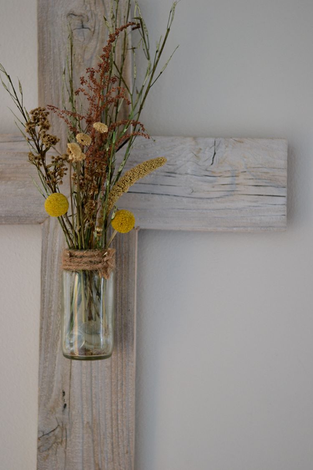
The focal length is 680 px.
[request] How wide does the clear glass vase measure in mm? A rough figure will do.
[reply] 50
[request] Can you tell how far the clear glass vase is from the camera in mm? A rough figure will do.
[reply] 666
